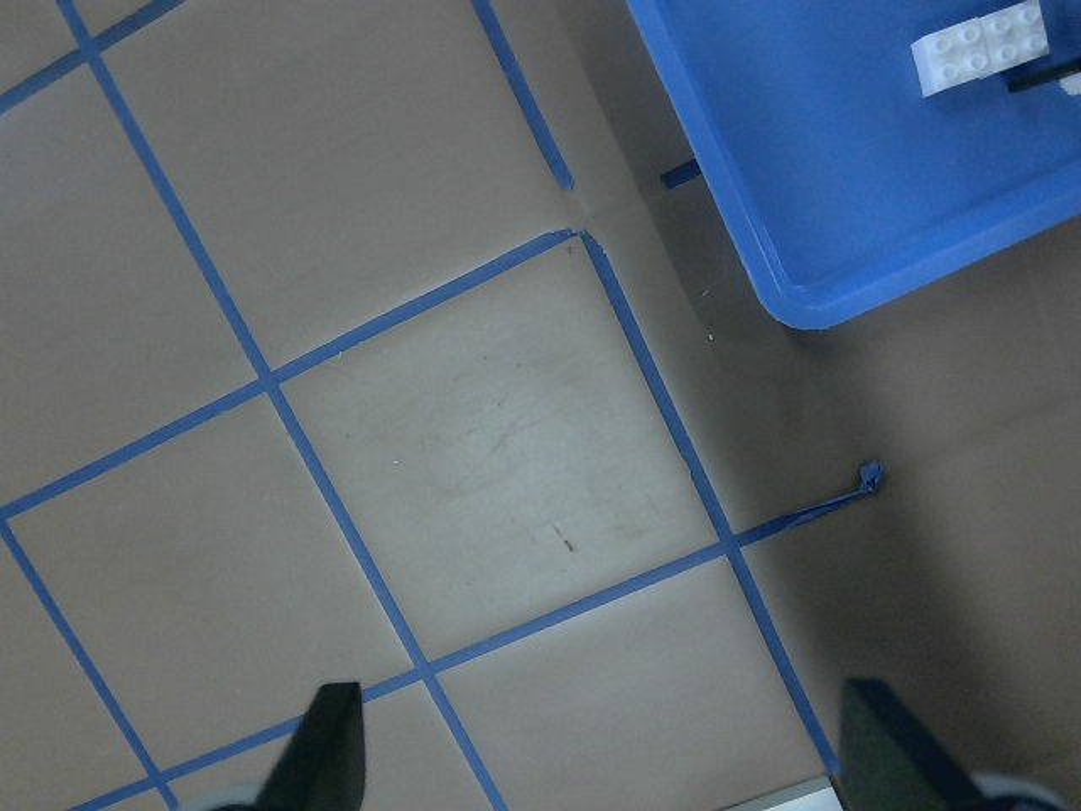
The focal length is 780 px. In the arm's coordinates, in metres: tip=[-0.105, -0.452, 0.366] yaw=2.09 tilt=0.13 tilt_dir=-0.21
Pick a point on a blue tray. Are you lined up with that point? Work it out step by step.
Blue tray: at (857, 186)
Spot straight below the gripper: (611, 382)
Error right in the picture ≈ 0.152 m
Error up in the picture ≈ 0.125 m
Picture right, in the arm's axes = (cos(yaw), sin(yaw)) = (cos(2.09), sin(2.09)) = (-0.496, 0.868)
Picture up, in the arm's axes = (-sin(yaw), cos(yaw)) = (-0.868, -0.496)
Move = error right · picture right + error up · picture up = 0.152 · (-0.496, 0.868) + 0.125 · (-0.868, -0.496) = (-0.184, 0.070) m
New position = tip + move = (-0.105, -0.452) + (-0.184, 0.070) = (-0.289, -0.382) m
Length of the move = √((-0.184)² + 0.070²) = 0.197 m
Lined up (within 0.02 m)? 0.197 ≥ 0.02, so no
